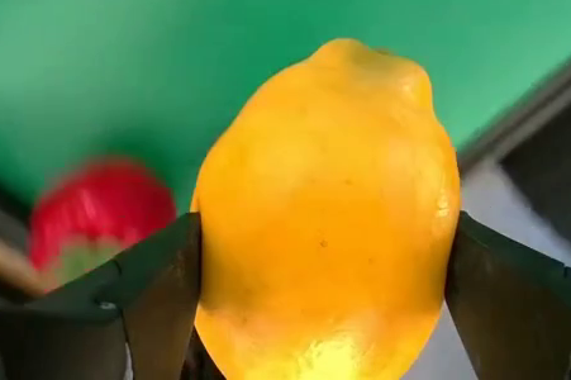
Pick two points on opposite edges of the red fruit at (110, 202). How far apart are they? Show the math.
True span ~ 6.7 cm
Opposite edges: (30, 250), (155, 177)
Span in the image = sqrt((155 - 30)**2 + (250 - 177)**2) = 145 px
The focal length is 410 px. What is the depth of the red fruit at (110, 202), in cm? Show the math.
Depth = focal length * true span / span in the image = 410 * 6.7 / 145 = 18.9 cm
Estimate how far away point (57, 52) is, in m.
0.202
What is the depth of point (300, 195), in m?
0.085
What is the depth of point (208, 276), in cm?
9.4
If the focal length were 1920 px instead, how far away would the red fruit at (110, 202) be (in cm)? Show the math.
Depth = focal length * true span / span in the image = 1920 * 6.7 / 145 = 88.7 cm
